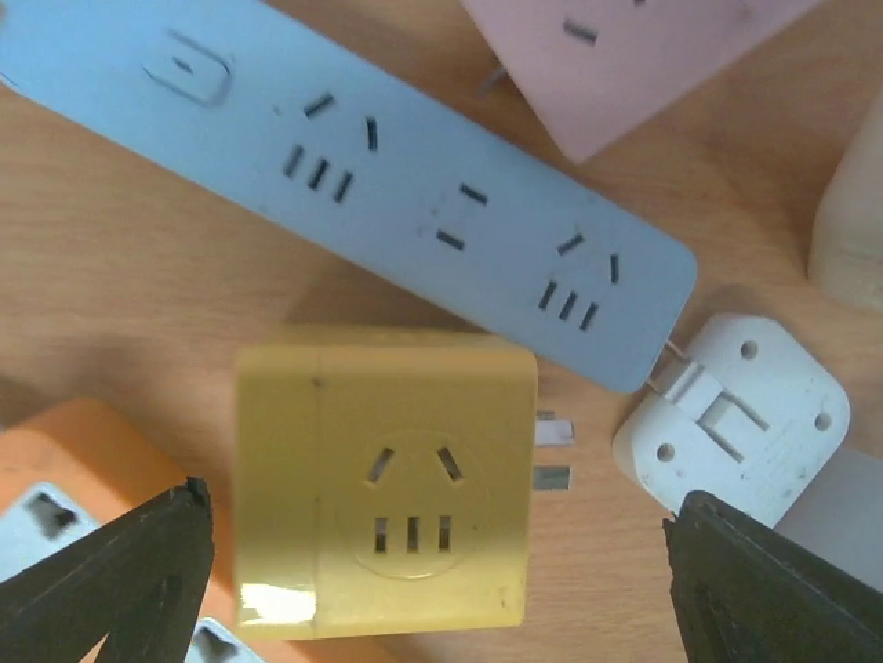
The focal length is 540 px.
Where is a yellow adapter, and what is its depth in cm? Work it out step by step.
Position in the image: (384, 477)
Opposite edges: (236, 482), (530, 486)
Span in pixels = sqrt((530 - 236)^2 + (486 - 482)^2) = 294 px
Actual span: about 5.7 cm
Distance = focal length * actual span / span in pixels = 540 * 5.7 / 294 = 10.5 cm
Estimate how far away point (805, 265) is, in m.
0.18
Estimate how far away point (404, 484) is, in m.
0.10
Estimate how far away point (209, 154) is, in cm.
12.4
